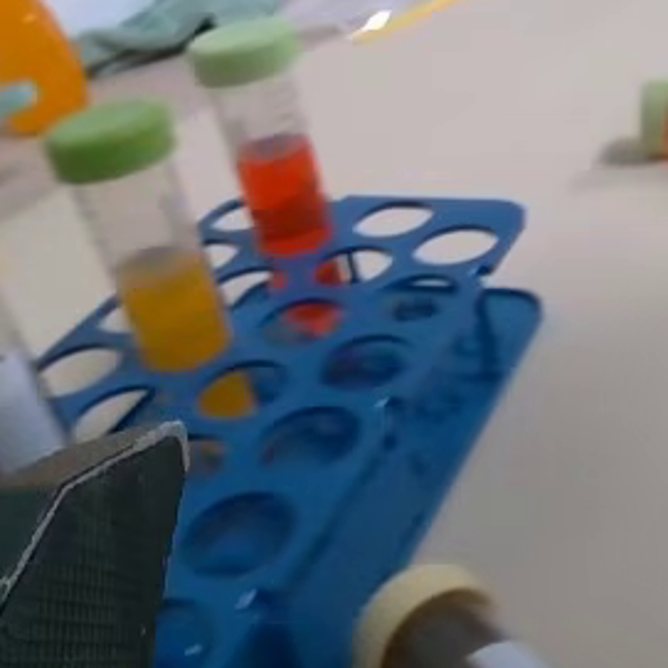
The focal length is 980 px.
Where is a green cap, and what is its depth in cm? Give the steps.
Location: (117, 139)
Edge pixels: (48, 157), (172, 126)
Span in the image = sqrt((172 - 48)**2 + (157 - 126)**2) = 128 px
Physical span ~ 3.2 cm
Distance from the camera = focal length * physical span / span in the image = 980 * 3.2 / 128 = 24.5 cm
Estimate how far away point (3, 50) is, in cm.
64.5
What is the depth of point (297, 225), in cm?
32.7
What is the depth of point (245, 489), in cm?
23.8
